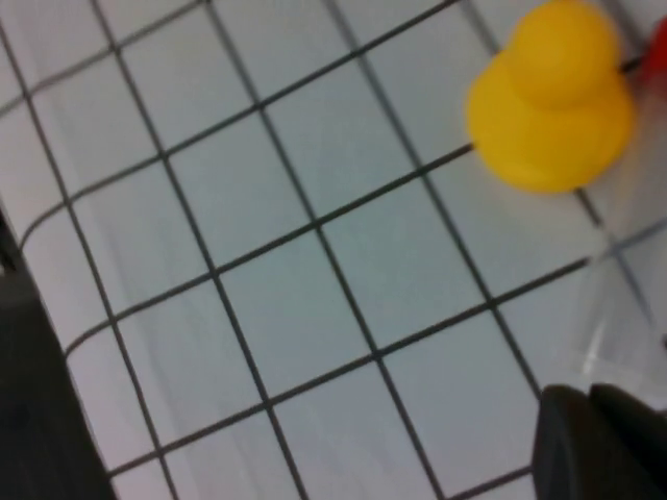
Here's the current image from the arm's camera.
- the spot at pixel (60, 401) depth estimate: 54.9 cm
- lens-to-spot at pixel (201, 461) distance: 21.3 cm
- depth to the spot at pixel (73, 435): 54.4 cm
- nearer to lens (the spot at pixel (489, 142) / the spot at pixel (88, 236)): The spot at pixel (489, 142)
